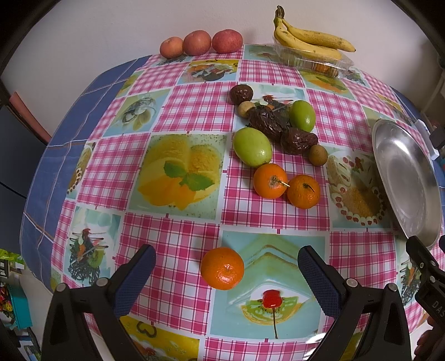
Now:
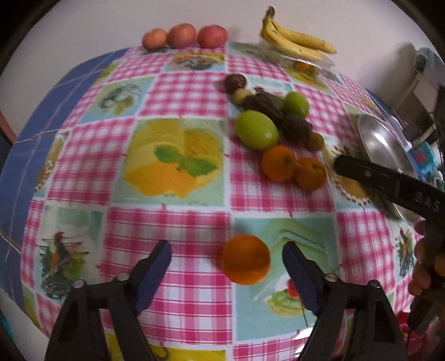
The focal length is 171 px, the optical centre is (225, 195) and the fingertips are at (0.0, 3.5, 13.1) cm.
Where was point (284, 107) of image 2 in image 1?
[289, 118]
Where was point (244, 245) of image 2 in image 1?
[219, 256]
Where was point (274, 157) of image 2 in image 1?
[263, 175]
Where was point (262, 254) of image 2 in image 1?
[235, 266]
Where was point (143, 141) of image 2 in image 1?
[155, 156]
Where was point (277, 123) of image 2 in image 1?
[277, 138]
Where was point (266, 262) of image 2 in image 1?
[239, 273]
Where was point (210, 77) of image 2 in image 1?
[220, 88]
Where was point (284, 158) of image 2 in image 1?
[271, 178]
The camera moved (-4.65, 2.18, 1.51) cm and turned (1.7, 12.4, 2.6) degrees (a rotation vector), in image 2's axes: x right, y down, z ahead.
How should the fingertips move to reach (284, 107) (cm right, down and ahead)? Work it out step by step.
In image 1: (289, 118)
Lens distortion: significant, but it mostly cancels in the depth
Corrected for the turn = (289, 118) rotated by (-1.7, -12.4, -2.6) degrees = (246, 126)
Disparity in x = 246 - 284 = -38 px
Pixels from centre = 246 - 225 = 21 px
Depth = (focal length * move right - pixels from centre * move ahead) / disparity = (171 * (-4.65) - 21 * 1.51) / (-38) = (-795.15 - 31.71) / (-38) = -826.86 / (-38) = 21.8 cm
Right of the camera ≈ 8.7 cm
Down from the camera ≈ -13.0 cm
Offset = (right, down, depth) - fingertips = (8.7, -13.0, 21.8) - (0.0, 3.5, 13.1) = (8.7, -16.5, 8.7) cm
Between the fingers? no
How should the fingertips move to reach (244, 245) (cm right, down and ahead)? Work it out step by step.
In image 1: (219, 256)
Lens distortion: small
Corrected for the turn = (219, 256) rotated by (-1.7, -12.4, -2.6) degrees = (184, 265)
Disparity in x = 184 - 244 = -60 px
Pixels from centre = 184 - 225 = -41 px
Depth = (focal length * move right - pixels from centre * move ahead) / disparity = (171 * (-4.65) - (-41) * 1.51) / (-60) = (-795.15 - (-61.91)) / (-60) = -733.24 / (-60) = 12.2 cm
Right of the camera = (x - centre x) * depth / focal length = (244 - 225) * 12.2 / 171 = 1.4 cm
Down from the camera = (y - centre y) * depth / focal length = (245 - 195) * 12.2 / 171 = 3.6 cm
Offset = (right, down, depth) - fingertips = (1.4, 3.6, 12.2) - (0.0, 3.5, 13.1) = (1.4, 0.1, -0.9) cm
Between the fingers? yes
